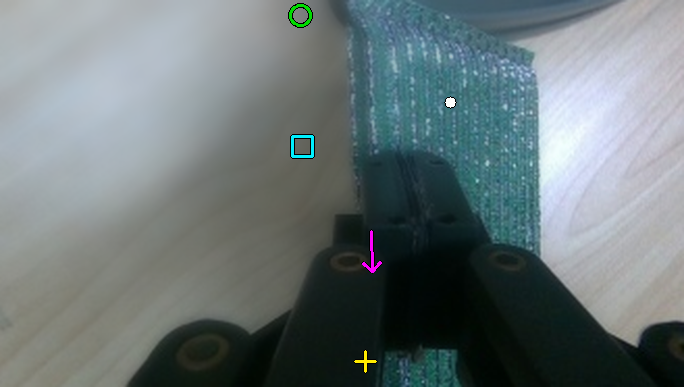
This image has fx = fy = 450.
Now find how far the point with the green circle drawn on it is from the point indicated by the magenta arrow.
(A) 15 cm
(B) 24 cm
A
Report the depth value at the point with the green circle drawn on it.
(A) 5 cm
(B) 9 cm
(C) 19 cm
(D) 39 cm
C
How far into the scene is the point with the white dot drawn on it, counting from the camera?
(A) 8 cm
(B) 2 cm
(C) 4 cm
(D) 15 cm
D
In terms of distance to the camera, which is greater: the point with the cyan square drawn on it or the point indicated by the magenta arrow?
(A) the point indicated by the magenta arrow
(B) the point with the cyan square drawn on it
B
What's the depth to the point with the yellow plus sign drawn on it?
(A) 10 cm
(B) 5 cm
B
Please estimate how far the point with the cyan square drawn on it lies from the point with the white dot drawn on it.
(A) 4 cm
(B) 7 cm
B
